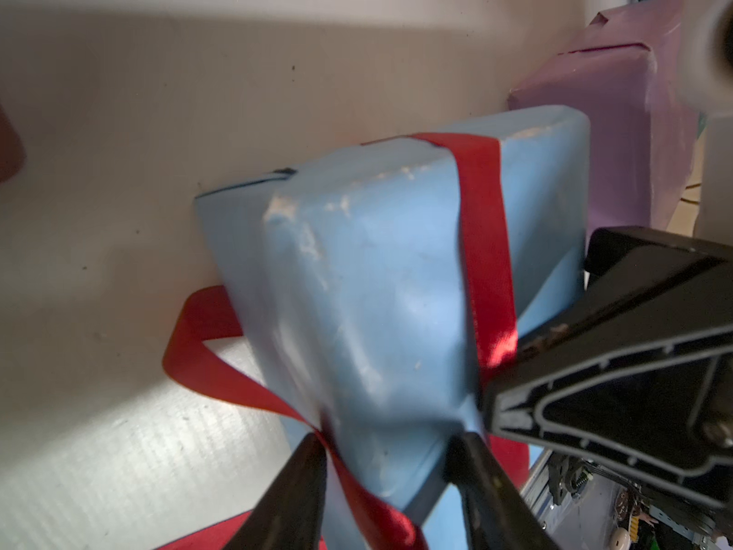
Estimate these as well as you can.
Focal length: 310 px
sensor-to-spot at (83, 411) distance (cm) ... 10.4
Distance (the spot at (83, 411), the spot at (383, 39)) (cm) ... 17.6
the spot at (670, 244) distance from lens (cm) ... 10.6
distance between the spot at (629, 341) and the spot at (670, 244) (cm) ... 5.4
